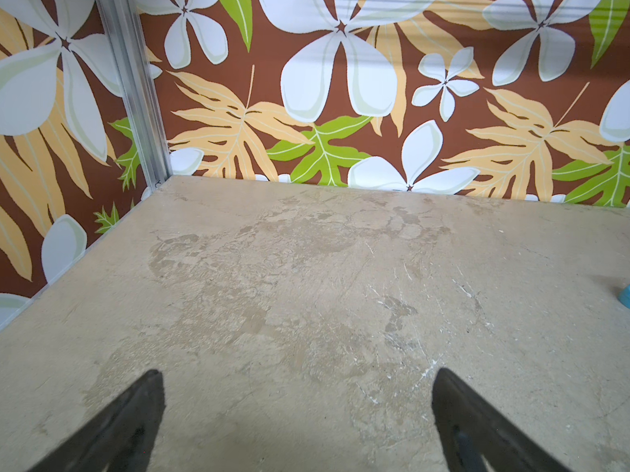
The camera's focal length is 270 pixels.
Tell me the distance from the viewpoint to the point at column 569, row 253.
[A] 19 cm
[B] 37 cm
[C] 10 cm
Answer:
B
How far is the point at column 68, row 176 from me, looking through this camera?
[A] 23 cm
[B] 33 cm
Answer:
B
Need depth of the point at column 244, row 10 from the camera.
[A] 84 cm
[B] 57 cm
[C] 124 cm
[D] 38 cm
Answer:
D
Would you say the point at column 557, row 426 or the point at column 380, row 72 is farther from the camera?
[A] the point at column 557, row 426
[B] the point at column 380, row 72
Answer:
B
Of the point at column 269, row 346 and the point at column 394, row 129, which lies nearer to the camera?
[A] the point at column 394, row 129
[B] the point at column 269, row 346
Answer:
B
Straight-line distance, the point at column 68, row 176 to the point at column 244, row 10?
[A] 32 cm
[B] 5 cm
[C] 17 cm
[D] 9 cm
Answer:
A
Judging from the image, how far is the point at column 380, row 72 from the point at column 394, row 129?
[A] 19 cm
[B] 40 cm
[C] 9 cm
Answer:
C
